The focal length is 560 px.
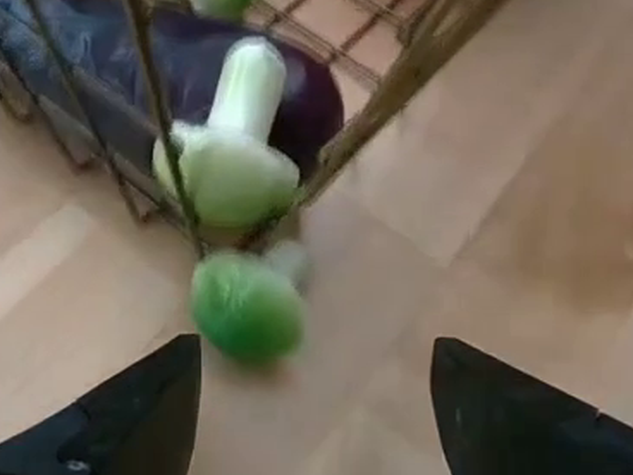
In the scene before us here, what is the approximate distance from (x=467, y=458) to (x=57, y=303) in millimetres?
102

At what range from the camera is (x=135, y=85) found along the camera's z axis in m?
0.125

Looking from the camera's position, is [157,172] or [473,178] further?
[473,178]

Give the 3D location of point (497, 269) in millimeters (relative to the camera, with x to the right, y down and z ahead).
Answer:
(50, 9, 162)

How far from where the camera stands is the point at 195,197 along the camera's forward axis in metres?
0.110

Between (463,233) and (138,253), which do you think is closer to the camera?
(138,253)

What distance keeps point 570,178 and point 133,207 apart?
0.443 feet

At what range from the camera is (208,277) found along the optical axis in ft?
0.392

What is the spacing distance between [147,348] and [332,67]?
0.381 feet

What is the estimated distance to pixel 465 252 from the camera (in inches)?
6.39

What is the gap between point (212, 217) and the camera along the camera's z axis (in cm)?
11.4

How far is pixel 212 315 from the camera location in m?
0.118

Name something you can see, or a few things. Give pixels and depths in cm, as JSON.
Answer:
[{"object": "purple eggplant", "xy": [214, 73], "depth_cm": 12.2}, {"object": "small green toy vegetable", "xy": [250, 305], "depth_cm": 11.6}]

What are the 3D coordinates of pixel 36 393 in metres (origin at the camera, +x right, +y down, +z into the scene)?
(-0.065, 0.036, 0.121)

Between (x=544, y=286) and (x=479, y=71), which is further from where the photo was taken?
(x=479, y=71)

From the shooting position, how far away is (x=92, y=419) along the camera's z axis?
0.068m

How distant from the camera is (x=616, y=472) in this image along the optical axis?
2.43 inches

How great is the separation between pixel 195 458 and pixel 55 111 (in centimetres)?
9.0
